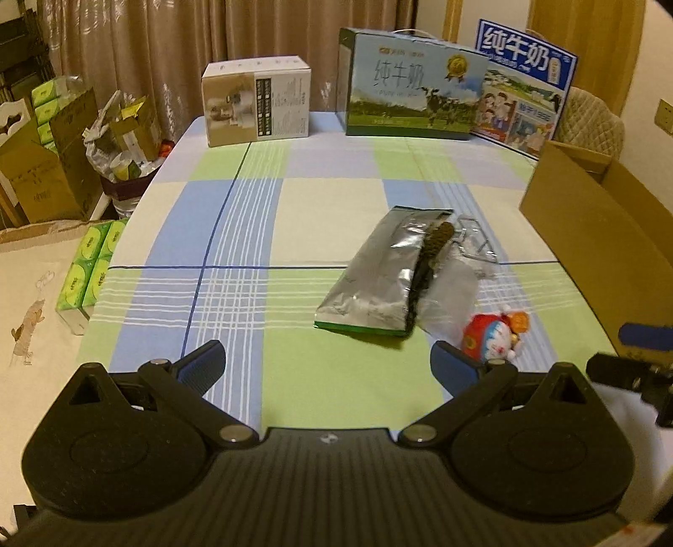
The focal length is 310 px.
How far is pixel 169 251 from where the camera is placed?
32.9 centimetres

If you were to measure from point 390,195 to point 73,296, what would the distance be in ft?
2.027

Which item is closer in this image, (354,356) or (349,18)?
(354,356)

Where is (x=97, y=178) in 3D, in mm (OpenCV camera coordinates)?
(-849, -330, 885)

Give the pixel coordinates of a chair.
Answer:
[594, 122]

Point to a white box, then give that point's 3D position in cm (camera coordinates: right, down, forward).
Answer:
(257, 105), at (-11.9, -26.9, 46.2)

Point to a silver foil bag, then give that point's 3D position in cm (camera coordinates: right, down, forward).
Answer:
(387,275), at (4.8, 0.6, 26.2)

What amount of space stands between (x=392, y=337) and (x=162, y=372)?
22.0 cm

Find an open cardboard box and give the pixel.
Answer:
(600, 235)

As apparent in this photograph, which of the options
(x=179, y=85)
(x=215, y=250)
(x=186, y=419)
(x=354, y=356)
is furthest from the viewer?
(x=179, y=85)

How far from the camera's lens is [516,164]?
21.30 inches

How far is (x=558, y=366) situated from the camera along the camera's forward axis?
7.6 cm

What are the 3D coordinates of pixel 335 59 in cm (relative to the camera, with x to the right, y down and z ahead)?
(2.3, -94.4, 119.6)

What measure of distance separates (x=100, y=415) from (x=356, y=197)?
0.392m

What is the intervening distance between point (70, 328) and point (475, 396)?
73.0 centimetres

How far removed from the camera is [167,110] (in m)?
1.226

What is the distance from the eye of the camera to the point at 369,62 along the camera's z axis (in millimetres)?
443

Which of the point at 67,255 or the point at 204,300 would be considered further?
the point at 67,255

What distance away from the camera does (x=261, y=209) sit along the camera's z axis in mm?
386

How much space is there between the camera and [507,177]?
495mm

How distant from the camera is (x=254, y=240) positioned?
348 mm
